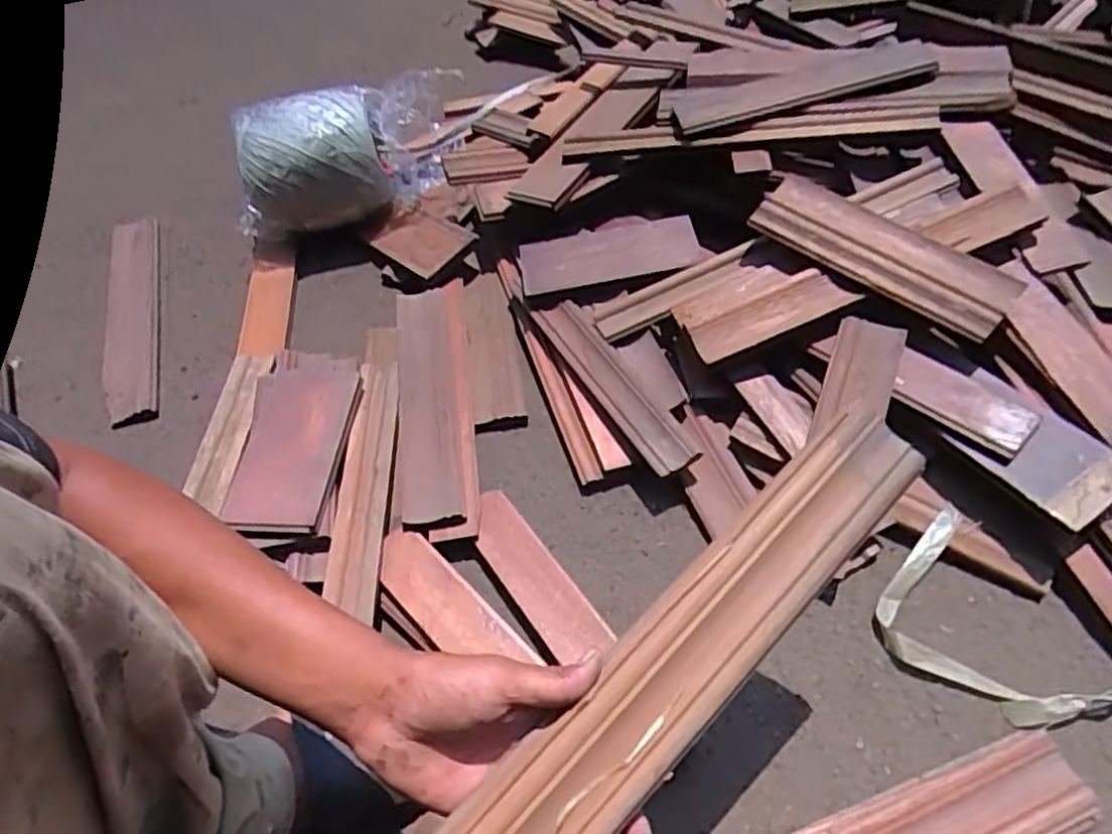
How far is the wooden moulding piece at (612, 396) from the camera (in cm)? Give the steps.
Edges: (548, 309), (683, 467)
Physical size ≈ 23.0 cm
Size in pixels = √((683 - 548)² + (467 - 309)²) = 208 px
Focal length ≈ 710 px
Distance = focal length × physical size / size in pixels = 710 × 23.0 / 208 = 78.5 cm
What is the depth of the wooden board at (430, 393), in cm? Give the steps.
Edges: (431, 290), (430, 524)
Physical size ≈ 26.8 cm
Size in pixels = √((431 - 430)² + (524 - 290)²) = 234 px
Distance = focal length × physical size / size in pixels = 710 × 26.8 / 234 = 81.3 cm
